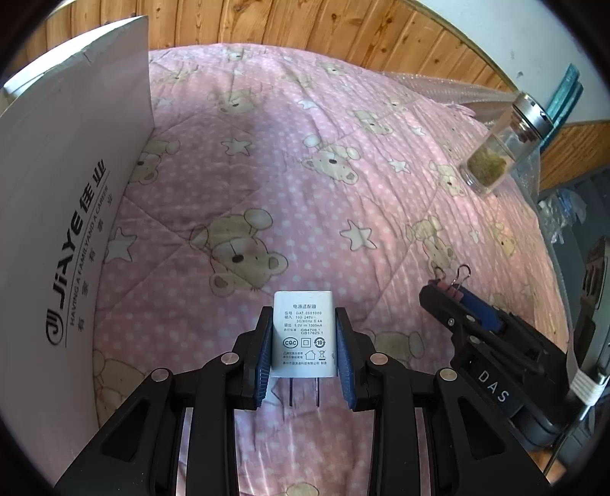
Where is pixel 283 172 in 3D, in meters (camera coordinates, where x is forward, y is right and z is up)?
(0.185, -0.015, 0.066)

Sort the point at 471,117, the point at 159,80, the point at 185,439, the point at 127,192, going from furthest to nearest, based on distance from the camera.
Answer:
the point at 471,117, the point at 159,80, the point at 127,192, the point at 185,439

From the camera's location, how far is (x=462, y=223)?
0.752 ft

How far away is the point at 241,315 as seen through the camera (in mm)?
129

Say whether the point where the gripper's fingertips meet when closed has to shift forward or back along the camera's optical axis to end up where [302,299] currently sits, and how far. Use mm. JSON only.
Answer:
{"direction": "back", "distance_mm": 21}

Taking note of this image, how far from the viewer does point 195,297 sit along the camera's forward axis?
126mm

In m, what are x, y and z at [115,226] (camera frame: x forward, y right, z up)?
(0.128, -0.132, 0.019)

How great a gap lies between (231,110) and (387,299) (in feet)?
0.77

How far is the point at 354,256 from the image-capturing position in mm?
167

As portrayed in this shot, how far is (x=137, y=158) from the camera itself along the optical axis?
15.3 cm

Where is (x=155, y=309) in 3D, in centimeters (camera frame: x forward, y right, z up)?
(11.6, -8.6, -3.3)

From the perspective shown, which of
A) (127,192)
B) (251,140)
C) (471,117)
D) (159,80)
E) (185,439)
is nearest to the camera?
(185,439)

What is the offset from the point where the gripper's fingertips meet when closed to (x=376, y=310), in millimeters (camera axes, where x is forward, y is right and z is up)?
(23, 52, -5)

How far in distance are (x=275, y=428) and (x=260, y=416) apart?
0.01m

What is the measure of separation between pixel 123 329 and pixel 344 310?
0.416 feet

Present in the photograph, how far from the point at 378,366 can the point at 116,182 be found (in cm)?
18.7

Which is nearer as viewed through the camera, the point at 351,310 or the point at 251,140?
the point at 351,310

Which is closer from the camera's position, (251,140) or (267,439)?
(267,439)

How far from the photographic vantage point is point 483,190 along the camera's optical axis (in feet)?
0.91

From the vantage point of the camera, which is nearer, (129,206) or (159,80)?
(129,206)

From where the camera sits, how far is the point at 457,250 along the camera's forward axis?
8.09 inches

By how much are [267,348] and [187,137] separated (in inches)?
7.50

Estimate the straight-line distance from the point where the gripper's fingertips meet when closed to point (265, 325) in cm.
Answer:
3.7

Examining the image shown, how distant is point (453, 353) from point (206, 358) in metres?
0.18

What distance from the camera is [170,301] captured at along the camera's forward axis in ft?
0.40

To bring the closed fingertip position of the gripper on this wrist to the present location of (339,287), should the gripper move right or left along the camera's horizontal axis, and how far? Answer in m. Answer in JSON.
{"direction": "right", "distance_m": 0.025}

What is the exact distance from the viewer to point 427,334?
0.15m
